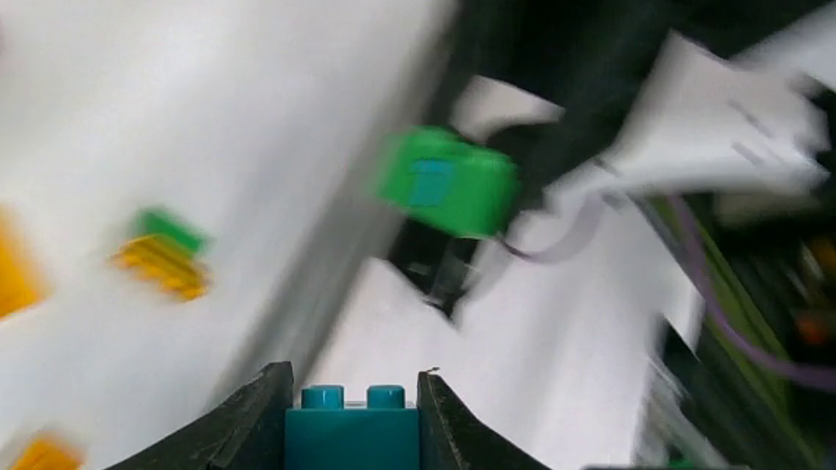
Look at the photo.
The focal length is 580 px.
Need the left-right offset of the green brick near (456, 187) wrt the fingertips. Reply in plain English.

Looks like 2.8 centimeters to the right.

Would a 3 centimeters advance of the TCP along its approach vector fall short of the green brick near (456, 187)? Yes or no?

yes

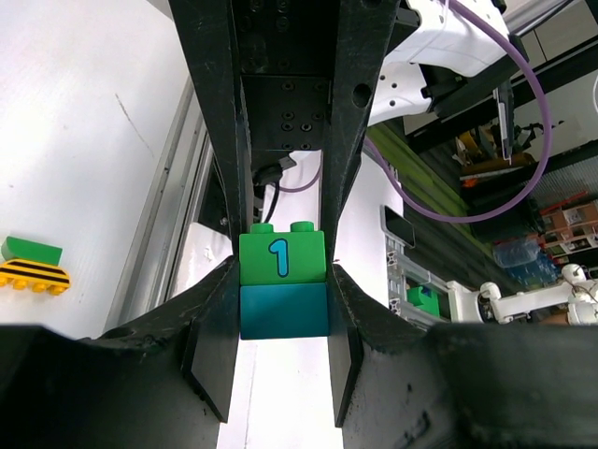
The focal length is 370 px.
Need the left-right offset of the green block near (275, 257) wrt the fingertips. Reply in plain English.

Looks like 0.3 centimeters to the left.

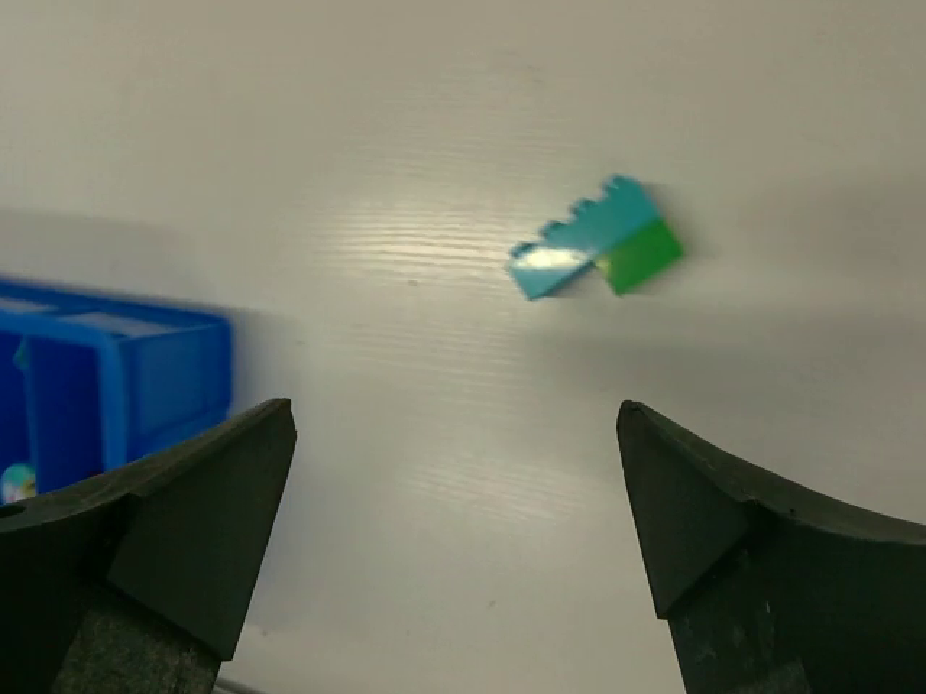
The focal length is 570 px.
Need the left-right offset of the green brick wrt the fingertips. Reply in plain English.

Looks like 7.1 centimeters to the right.

